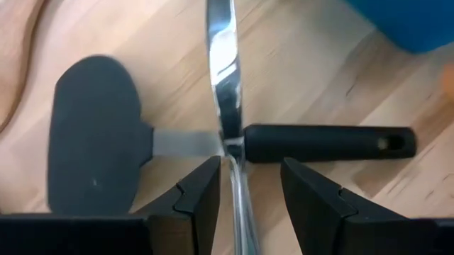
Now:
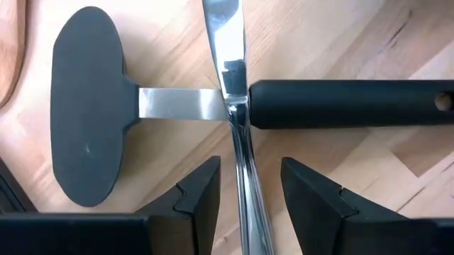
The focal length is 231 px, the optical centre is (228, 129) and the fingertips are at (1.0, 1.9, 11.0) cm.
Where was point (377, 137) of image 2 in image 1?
[340, 170]
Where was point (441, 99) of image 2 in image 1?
[382, 141]
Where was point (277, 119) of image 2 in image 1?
[265, 157]
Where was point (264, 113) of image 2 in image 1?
[257, 150]
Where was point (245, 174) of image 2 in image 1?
[240, 198]
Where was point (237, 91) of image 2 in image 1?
[234, 132]
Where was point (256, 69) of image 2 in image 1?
[246, 113]
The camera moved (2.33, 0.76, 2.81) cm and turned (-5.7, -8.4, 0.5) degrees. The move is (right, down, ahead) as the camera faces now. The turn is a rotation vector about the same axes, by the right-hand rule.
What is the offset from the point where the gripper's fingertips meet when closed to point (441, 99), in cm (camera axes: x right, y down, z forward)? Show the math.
Match in image 1: (382, 141)
Lens distortion: small, but the shift is too small to rely on once the turn is undone
Depth by eye ≈ 12.1 cm
Right of the camera = (x − centre x) × depth ÷ focal length = (441 − 228) × 12.1 ÷ 231 = 11.2 cm
Down from the camera = (y − centre y) × depth ÷ focal length = (99 − 129) × 12.1 ÷ 231 = -1.6 cm
Offset = (right, down, depth) − fingertips = (11.2, -1.6, 12.1) − (1.0, 1.9, 11.0) = (10.2, -3.5, 1.1) cm
Between the fingers? no
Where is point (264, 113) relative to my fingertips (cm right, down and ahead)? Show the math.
Match in image 1: (257, 150)
Lens distortion: small
Corrected for the turn = (257, 150) rotated by (5.7, 8.4, -0.5) degrees = (292, 127)
Parallax in x = 292 − 264 = 28 px
Pixels from centre = 292 − 228 = 64 px
Depth = (focal length × move right − pixels from centre × move ahead) ÷ parallax = (231 × 2.33 − 64 × 2.81) ÷ 28 = (538.23 − 179.84) ÷ 28 = 358.39 ÷ 28 = 12.8 cm
Right of the camera = (x − centre x) × depth ÷ focal length = (264 − 228) × 12.8 ÷ 231 = 2.0 cm
Down from the camera = (y − centre y) × depth ÷ focal length = (113 − 129) × 12.8 ÷ 231 = -0.9 cm
Offset = (right, down, depth) − fingertips = (2.0, -0.9, 12.8) − (1.0, 1.9, 11.0) = (1.0, -2.8, 1.8) cm
Between the fingers? no
